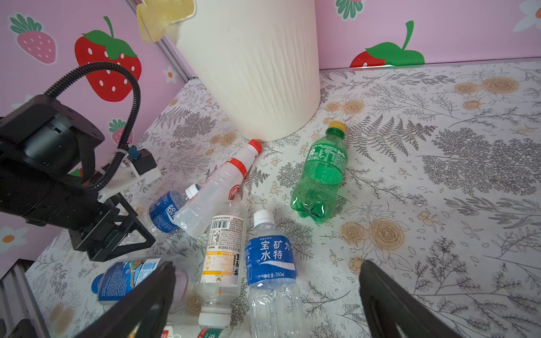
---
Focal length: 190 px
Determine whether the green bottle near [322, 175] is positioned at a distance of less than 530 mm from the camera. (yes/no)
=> yes
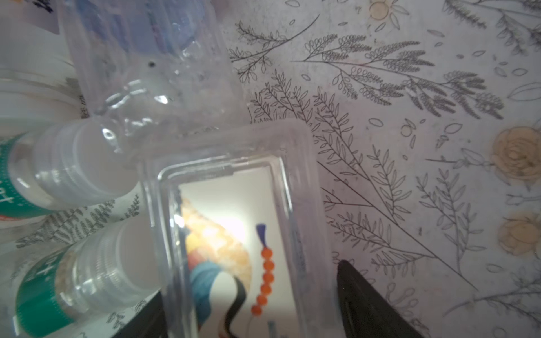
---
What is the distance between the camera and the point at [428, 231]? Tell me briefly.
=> Close to 103 mm.
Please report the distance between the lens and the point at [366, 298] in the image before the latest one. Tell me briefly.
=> The point at [366, 298] in the image before the latest one sits about 89 mm away.
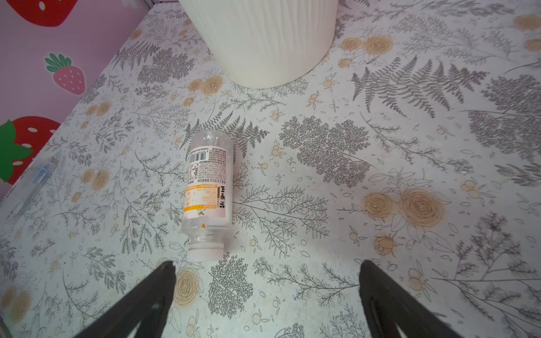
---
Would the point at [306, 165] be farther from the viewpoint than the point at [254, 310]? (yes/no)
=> yes
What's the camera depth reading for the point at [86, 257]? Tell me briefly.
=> It's 296 mm away.
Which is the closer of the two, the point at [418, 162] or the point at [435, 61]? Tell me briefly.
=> The point at [418, 162] is closer to the camera.
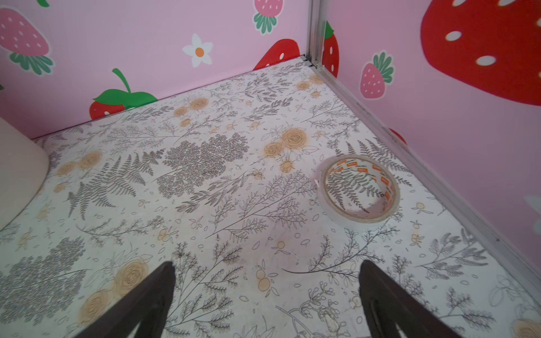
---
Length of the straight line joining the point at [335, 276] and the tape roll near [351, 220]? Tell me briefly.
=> Just about 58 mm.
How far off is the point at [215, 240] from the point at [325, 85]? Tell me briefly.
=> Roughly 340 mm in a straight line.
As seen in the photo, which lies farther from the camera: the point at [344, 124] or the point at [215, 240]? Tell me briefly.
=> The point at [344, 124], by depth.
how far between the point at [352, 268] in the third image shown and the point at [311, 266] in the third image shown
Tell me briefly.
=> They're about 41 mm apart.
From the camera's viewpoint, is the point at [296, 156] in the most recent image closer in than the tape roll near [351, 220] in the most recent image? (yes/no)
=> no
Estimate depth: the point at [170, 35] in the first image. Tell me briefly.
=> 269 mm.
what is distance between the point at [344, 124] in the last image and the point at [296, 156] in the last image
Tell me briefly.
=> That's roughly 104 mm.
